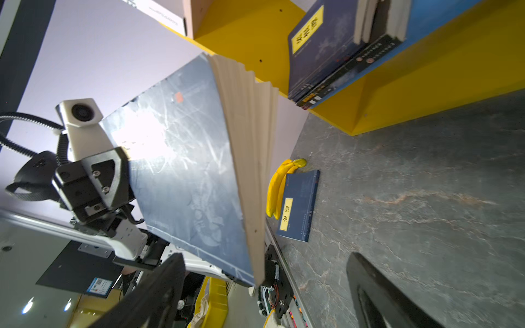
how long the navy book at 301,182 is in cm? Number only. 18.1
